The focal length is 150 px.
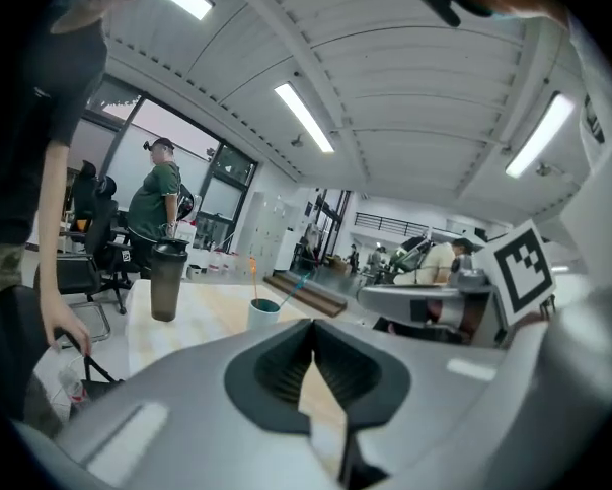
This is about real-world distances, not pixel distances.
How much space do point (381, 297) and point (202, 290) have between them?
643 mm

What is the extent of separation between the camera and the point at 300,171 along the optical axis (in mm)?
3915

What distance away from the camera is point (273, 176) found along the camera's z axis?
3395 millimetres

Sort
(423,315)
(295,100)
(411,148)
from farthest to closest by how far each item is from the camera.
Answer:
(411,148) → (295,100) → (423,315)

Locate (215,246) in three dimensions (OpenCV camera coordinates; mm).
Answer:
(-1904, 24, 2956)

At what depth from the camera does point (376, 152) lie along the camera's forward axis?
7.412 feet

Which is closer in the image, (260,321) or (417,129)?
(260,321)

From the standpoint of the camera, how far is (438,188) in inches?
96.33

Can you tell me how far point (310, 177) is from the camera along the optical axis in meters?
3.92

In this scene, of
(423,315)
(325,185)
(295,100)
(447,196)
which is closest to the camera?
(423,315)

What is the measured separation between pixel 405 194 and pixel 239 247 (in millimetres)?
3631

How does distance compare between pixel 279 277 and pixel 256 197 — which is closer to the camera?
pixel 256 197

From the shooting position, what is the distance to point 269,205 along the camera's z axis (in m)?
2.99

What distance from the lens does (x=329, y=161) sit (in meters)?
3.01

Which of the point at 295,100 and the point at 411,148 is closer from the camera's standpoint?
the point at 295,100

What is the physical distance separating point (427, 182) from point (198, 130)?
4.48 metres

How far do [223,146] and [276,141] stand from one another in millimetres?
1075

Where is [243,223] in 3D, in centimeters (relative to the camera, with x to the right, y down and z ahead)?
(-130.7, -44.5, 307.0)

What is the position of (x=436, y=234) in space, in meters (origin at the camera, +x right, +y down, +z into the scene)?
(2.085, -0.159, 2.007)

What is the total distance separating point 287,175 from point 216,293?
12.331 ft

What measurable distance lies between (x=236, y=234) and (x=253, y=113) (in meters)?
2.34

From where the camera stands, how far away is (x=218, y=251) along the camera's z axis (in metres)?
2.82

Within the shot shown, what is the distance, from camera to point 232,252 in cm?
304.0
